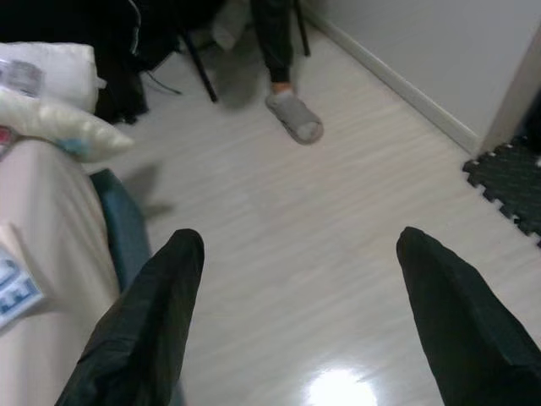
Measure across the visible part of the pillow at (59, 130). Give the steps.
Actual size ≈ 7.1 cm
Edge pixels: (54, 143), (70, 107)
Size in pixels = √((70 - 54)² + (143 - 107)²) = 39 px
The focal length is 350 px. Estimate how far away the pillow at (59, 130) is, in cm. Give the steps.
Distance from the camera = focal length × actual size / size in pixels = 350 × 7.1 / 39 = 63.7 cm
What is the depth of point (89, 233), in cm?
57.6
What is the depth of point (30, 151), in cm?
58.5
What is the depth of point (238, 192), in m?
0.98
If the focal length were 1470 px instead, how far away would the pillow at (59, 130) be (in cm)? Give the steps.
Distance from the camera = focal length × actual size / size in pixels = 1470 × 7.1 / 39 = 267.6 cm
